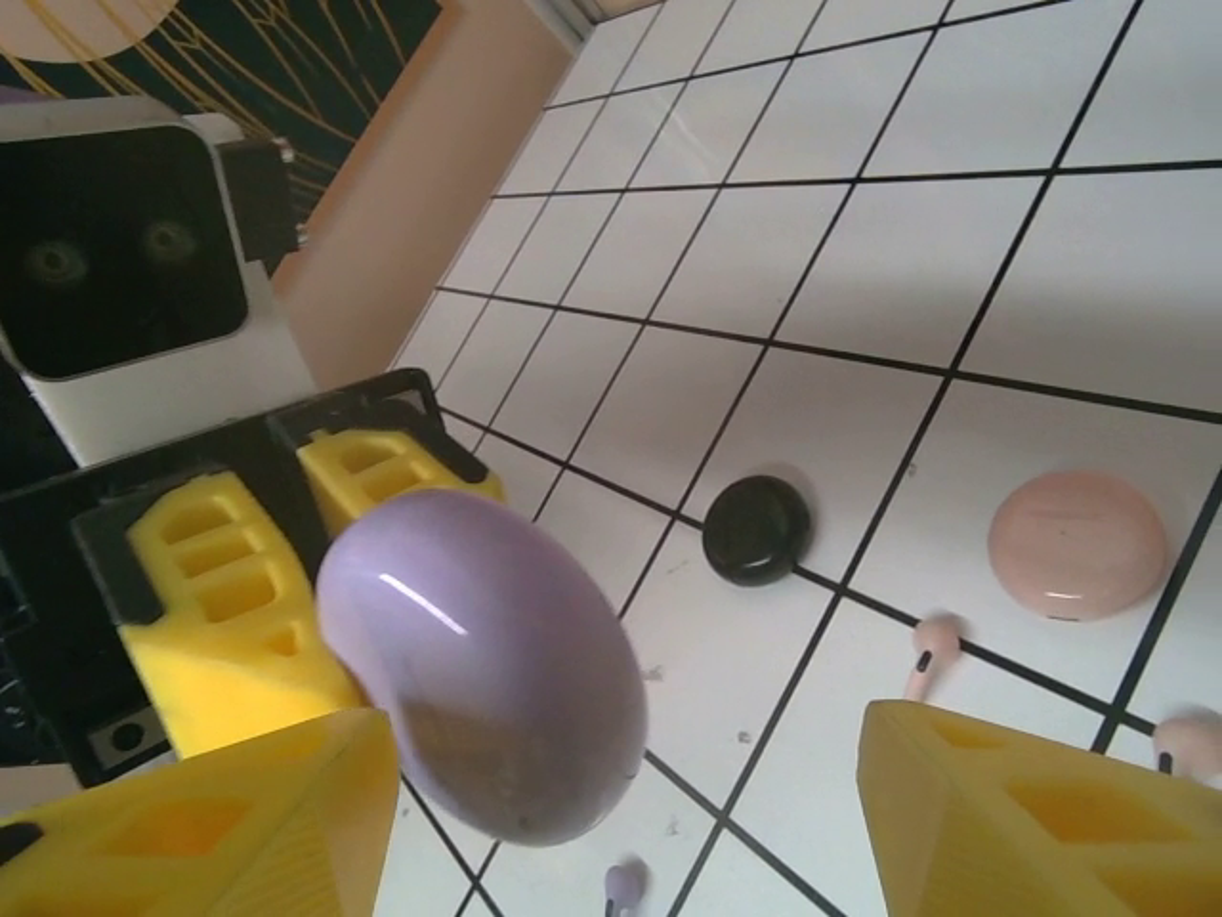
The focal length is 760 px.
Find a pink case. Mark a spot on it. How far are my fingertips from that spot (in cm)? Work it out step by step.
Where the fingertips would meet: at (627, 744), depth ≈ 9.3 cm
Pink case: at (1074, 545), depth ≈ 23.3 cm
Ahead = object depth - fingertip depth = 23.3 - 9.3 = 14.0 cm
Right of the fingertips ≈ 14.2 cm
Down from the fingertips ≈ -1.0 cm
Straight-line distance = √(ahead² + right² + down²) = √(14.0² + 14.2² + (-1.0)²) = 20.0 cm
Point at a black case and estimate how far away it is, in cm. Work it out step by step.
Position in the image: (758, 530)
Edges: (722, 578), (791, 486)
Apparent size = √((791 - 722)² + (578 - 486)²) = 115 px
Physical size ≈ 4.9 cm
Depth = focal length · physical size / apparent size = 760 · 4.9 / 115 = 32.4 cm
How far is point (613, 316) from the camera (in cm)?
48.8
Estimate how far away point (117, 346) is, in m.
0.139
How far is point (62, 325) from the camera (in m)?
0.132
